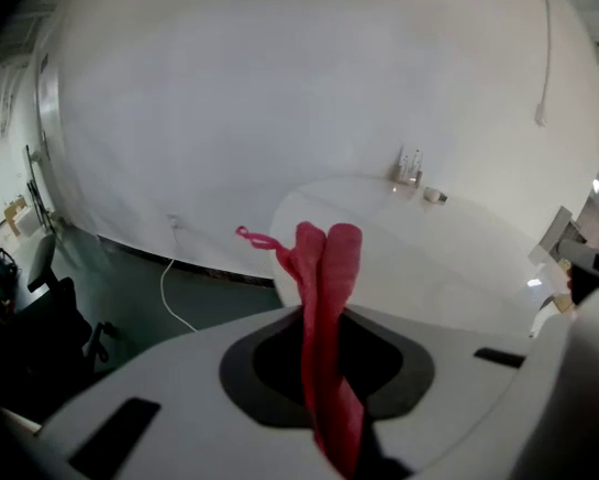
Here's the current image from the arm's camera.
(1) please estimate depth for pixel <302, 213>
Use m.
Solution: 0.297 meters
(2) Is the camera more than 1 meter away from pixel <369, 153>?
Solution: no
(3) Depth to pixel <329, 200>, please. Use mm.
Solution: 336 millimeters
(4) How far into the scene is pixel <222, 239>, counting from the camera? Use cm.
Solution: 74.5 centimeters
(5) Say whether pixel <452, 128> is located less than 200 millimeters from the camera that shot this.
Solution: no
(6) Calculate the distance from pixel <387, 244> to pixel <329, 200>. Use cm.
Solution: 15.2 centimeters
